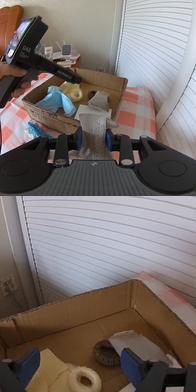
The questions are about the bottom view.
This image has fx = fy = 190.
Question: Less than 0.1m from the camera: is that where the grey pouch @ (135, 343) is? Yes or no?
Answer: No.

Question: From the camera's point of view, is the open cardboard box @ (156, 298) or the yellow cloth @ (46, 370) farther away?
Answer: open cardboard box

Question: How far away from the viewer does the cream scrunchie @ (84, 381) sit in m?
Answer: 0.232

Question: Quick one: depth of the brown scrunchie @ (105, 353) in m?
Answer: 0.252

